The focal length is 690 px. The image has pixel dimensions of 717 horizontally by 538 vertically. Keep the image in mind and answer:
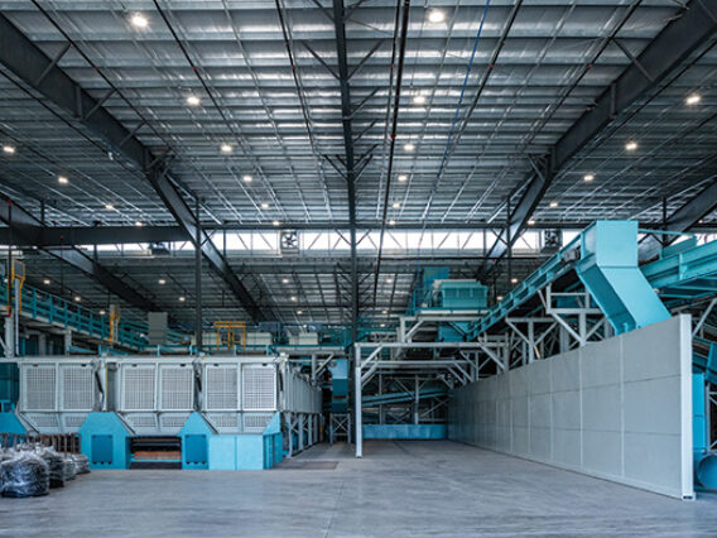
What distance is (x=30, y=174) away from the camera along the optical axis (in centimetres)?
2588

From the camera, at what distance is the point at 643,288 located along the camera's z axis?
14218 millimetres

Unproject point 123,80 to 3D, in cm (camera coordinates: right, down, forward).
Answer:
(-600, -481, 1832)

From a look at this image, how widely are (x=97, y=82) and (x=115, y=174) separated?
778 centimetres

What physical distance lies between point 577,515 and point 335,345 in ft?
80.9

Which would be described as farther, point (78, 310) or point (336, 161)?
point (78, 310)

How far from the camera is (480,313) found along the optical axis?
24799 millimetres

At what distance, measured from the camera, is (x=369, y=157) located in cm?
2303

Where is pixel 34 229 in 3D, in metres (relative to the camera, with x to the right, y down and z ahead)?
(-13.60, -1.63, 30.03)

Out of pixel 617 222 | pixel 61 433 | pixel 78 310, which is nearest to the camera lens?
pixel 617 222

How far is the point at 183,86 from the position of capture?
1863 centimetres

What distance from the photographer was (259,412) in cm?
1935

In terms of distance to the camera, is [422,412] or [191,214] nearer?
[191,214]

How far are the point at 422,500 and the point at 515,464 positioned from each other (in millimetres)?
8547

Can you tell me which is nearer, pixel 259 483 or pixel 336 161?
pixel 259 483

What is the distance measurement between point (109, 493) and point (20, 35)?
33.4ft

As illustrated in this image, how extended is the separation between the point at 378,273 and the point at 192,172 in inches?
490

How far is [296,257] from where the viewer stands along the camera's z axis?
35213 mm

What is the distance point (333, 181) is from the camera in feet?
86.8

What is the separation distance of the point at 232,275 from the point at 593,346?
23.8m

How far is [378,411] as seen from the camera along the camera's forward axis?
40.9 meters

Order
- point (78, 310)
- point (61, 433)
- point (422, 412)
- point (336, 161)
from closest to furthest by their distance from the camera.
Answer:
1. point (61, 433)
2. point (336, 161)
3. point (78, 310)
4. point (422, 412)

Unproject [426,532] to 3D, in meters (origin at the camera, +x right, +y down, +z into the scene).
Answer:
(0.90, 3.49, 8.97)
